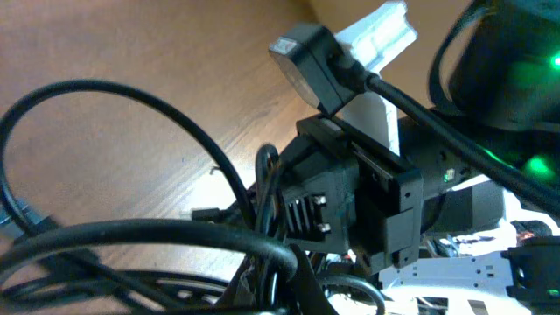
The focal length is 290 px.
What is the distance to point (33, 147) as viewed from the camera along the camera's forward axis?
300 millimetres

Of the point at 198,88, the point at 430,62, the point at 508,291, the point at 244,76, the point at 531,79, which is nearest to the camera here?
the point at 531,79

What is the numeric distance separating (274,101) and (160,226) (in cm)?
56.9

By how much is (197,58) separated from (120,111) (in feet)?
0.56

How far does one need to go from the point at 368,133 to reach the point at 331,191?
44 millimetres

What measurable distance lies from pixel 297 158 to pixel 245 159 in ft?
1.23

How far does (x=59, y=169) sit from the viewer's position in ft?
1.03

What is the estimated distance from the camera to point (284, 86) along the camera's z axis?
0.66 metres

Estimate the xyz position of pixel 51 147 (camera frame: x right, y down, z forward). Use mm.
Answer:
(-254, -12, 311)

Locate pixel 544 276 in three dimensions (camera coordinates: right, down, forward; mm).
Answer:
(303, 136, 323)

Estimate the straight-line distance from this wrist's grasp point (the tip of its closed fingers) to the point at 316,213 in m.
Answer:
0.07

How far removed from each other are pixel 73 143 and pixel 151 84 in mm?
136

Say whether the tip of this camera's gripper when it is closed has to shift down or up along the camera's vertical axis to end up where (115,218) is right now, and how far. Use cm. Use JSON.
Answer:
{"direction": "down", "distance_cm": 4.0}

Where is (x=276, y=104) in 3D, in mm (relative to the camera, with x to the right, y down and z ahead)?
(-11, -117, 623)

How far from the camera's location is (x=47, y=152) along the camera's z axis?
1.010ft

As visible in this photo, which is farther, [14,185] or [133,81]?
[133,81]

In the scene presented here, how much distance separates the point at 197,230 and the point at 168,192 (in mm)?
365

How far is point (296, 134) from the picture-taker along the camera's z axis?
0.66 meters

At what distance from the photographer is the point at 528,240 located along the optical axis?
1.144 ft

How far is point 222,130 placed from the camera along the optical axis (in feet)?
1.63

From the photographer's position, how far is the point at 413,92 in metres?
0.83

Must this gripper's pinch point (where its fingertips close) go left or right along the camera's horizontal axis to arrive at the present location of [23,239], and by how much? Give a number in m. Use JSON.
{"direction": "left", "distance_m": 0.256}

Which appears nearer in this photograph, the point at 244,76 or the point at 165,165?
the point at 165,165

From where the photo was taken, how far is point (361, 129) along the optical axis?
171 mm

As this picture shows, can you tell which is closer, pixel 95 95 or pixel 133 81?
pixel 95 95

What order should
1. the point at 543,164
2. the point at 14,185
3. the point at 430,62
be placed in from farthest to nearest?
the point at 430,62 → the point at 14,185 → the point at 543,164

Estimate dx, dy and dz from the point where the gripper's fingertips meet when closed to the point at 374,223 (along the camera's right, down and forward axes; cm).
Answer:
(5.0, 0.1, 5.4)
